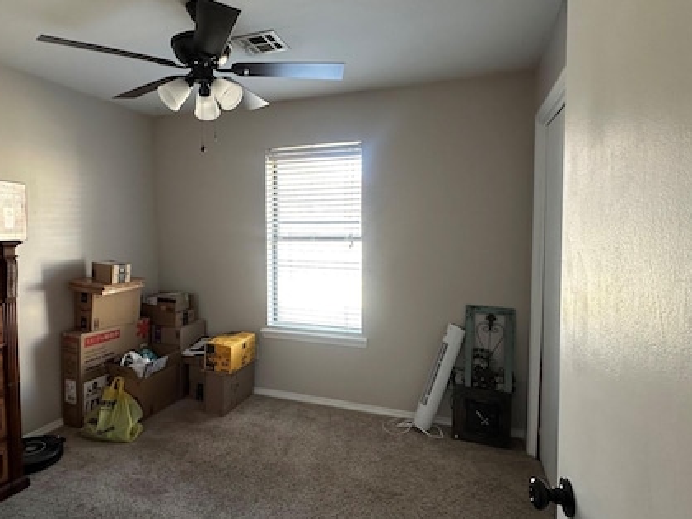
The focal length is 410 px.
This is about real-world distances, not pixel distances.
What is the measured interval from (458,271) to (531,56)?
148cm

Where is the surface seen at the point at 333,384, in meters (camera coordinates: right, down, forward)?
(-0.13, 1.05, 3.46)

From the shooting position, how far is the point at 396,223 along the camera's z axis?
10.7ft

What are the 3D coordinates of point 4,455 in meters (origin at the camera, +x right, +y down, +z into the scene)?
(-1.86, 1.07, 2.01)

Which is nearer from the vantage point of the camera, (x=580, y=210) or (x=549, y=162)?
(x=580, y=210)

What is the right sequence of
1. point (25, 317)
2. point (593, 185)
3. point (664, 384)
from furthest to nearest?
point (25, 317) → point (593, 185) → point (664, 384)

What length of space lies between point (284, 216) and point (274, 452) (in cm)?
185

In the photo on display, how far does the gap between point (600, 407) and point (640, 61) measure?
0.57 m

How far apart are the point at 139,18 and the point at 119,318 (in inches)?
85.5

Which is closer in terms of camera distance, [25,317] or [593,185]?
[593,185]

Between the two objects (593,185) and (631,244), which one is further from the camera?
(593,185)

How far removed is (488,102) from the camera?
3046 millimetres

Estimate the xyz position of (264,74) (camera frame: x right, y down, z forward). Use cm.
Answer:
(-41, -91, 195)

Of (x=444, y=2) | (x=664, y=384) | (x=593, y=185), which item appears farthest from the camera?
(x=444, y=2)

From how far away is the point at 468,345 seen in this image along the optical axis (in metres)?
3.17

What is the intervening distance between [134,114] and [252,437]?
2936 millimetres

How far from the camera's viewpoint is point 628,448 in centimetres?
69

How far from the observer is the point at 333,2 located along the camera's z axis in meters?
1.95

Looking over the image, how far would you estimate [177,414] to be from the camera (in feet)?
10.2

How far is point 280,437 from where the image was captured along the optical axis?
2.87 meters

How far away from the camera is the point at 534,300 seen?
2929 millimetres

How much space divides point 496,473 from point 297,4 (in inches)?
112

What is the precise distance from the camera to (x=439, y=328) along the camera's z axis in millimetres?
3249
